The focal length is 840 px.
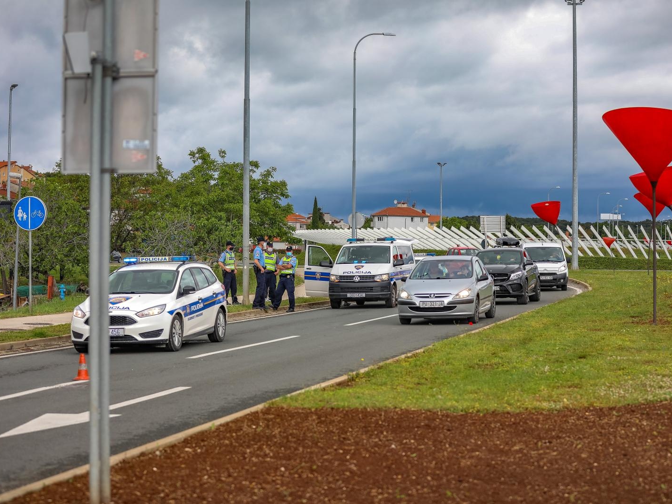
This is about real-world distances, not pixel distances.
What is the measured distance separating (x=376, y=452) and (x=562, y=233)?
6307 cm

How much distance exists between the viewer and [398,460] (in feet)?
18.8

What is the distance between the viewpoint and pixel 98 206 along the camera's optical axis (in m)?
4.72

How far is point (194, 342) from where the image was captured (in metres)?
17.0

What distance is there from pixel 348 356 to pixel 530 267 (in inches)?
619

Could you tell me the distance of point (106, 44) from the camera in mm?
4863

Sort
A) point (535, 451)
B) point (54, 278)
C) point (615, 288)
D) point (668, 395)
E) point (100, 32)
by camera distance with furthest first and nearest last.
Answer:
point (54, 278), point (615, 288), point (668, 395), point (535, 451), point (100, 32)

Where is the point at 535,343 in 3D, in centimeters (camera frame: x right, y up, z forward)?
(309, -143, 1303)

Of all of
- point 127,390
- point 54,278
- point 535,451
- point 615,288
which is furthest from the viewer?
point 54,278

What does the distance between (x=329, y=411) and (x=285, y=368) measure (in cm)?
455

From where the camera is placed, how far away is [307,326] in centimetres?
1955

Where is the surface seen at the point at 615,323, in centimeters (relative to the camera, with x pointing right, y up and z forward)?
(531, -136, 1596)

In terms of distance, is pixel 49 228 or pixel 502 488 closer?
pixel 502 488

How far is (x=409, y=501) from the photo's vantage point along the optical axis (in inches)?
192

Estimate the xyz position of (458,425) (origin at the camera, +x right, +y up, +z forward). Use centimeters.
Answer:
(100, -141, 683)

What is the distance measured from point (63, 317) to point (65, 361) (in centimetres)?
769

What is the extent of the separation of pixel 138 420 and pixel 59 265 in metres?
33.6

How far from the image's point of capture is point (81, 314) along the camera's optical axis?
1417 cm

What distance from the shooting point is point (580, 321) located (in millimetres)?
16732

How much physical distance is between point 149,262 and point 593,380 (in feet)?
31.8

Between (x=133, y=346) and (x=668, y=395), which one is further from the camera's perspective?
(x=133, y=346)

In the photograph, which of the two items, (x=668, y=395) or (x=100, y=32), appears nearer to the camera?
(x=100, y=32)

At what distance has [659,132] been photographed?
14.9 metres
